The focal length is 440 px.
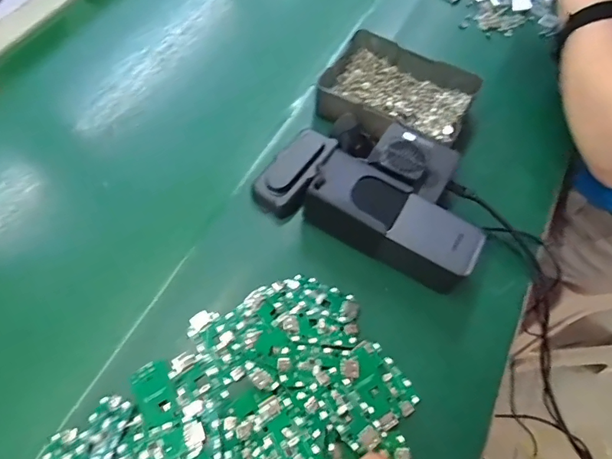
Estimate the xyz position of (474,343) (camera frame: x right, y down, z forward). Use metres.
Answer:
(0.148, 0.100, 0.396)

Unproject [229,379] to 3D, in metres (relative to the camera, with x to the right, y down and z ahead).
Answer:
(-0.064, 0.124, 0.367)

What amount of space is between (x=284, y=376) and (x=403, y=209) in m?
0.176

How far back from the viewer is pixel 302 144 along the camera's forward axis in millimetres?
465

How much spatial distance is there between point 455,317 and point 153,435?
26.9 centimetres

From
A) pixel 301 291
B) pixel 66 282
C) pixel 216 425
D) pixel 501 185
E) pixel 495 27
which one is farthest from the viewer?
pixel 66 282

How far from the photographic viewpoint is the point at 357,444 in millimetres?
340

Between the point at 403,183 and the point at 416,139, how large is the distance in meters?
0.061

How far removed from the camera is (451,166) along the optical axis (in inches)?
17.28

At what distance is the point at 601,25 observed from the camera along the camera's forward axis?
422 mm

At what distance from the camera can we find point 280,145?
1.566 ft

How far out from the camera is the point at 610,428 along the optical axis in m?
1.047

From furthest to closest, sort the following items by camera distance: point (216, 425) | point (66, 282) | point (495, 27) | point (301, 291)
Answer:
point (66, 282) → point (495, 27) → point (301, 291) → point (216, 425)

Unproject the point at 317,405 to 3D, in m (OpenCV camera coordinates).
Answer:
(0.009, 0.134, 0.343)

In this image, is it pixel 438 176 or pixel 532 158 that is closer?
pixel 438 176

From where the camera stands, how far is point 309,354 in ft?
1.203

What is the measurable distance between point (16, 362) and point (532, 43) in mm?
913

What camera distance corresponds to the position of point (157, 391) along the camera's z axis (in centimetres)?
35.9

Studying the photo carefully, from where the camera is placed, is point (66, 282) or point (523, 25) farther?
point (66, 282)

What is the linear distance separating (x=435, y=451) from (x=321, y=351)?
117 millimetres

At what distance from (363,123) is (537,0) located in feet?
1.239

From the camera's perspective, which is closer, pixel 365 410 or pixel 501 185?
pixel 365 410

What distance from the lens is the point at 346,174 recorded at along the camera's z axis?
1.326 feet
